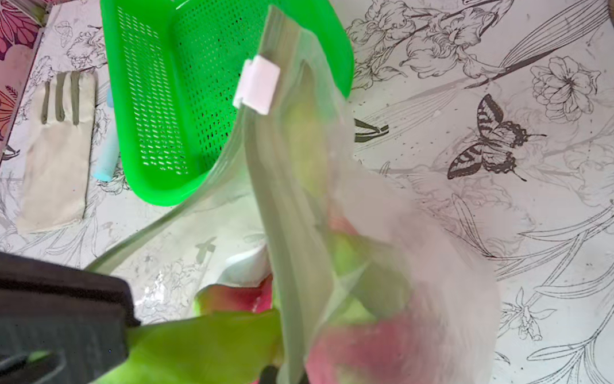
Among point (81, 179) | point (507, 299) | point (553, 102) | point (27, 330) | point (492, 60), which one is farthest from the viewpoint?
point (81, 179)

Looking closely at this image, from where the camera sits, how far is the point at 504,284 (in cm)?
36.0

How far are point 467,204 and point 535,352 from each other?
0.12 meters

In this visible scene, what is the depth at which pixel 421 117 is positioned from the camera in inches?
16.54

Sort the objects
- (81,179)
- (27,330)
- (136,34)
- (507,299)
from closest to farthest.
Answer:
(27,330) → (507,299) → (136,34) → (81,179)

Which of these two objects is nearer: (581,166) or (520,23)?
(581,166)

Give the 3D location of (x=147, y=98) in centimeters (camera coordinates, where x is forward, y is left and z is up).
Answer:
(47.4, 20.4, 11.1)

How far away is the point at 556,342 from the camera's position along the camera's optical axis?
338 millimetres

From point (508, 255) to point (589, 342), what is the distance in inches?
3.16

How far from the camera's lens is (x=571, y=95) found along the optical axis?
38.1cm

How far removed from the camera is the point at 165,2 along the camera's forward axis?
22.03 inches

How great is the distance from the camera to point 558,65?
1.282 ft

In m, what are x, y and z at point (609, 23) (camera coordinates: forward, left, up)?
(0.386, -0.291, 0.152)

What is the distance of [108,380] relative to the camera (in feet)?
0.31

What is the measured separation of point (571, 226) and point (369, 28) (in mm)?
286

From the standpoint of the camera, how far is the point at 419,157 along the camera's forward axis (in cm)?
41.1

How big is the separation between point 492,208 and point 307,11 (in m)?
0.28

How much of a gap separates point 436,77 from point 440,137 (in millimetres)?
66

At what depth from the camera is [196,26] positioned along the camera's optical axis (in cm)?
55.6

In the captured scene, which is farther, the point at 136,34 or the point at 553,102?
the point at 136,34

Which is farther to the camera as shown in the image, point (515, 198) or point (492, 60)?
point (492, 60)

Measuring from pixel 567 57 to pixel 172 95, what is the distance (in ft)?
1.51

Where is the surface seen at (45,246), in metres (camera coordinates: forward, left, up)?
(0.547, 0.386, -0.074)
